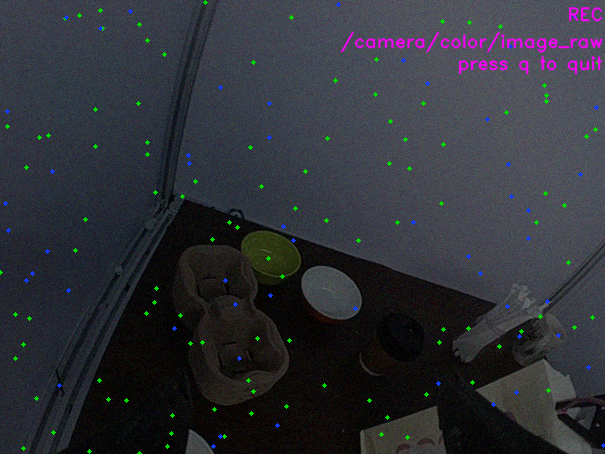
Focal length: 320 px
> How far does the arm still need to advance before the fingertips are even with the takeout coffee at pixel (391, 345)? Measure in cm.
about 28.4 cm
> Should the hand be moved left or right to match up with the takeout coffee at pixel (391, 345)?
right
